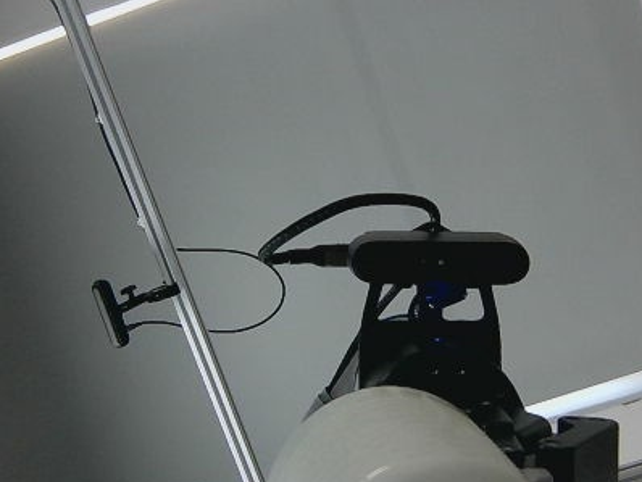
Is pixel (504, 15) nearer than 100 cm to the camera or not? no
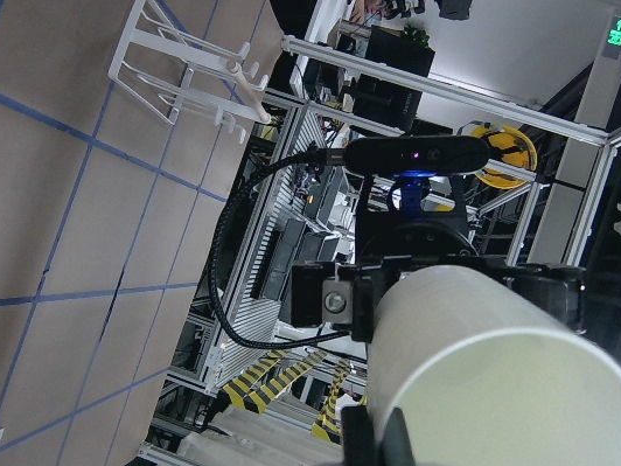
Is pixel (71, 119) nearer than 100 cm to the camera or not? yes
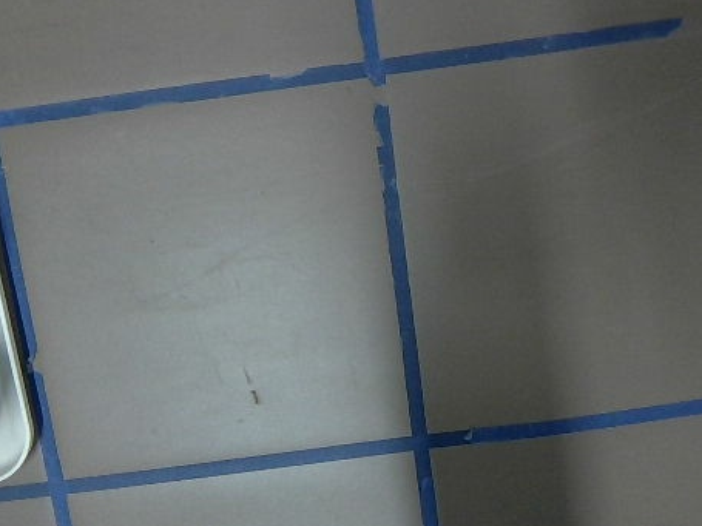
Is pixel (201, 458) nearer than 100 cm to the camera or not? yes
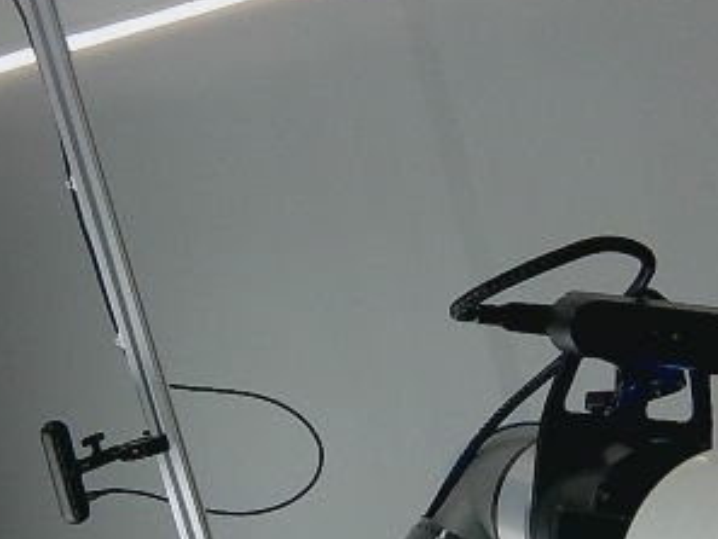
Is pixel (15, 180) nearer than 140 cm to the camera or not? no
